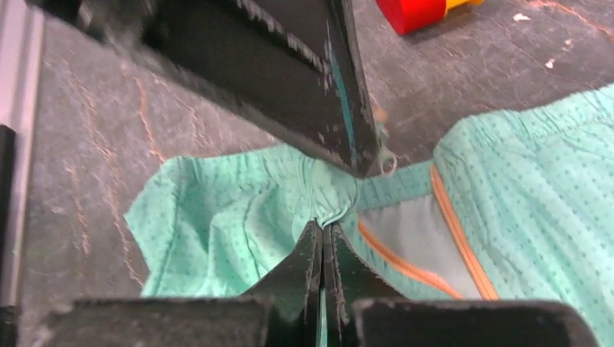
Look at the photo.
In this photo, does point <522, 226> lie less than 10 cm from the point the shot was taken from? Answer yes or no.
No.
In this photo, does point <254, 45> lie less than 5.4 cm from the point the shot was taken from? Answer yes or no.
No.
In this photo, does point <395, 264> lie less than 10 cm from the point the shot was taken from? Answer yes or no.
No.
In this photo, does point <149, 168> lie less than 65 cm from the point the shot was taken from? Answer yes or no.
Yes.
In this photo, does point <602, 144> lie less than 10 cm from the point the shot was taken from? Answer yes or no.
No.
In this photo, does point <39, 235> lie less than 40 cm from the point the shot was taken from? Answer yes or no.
Yes.
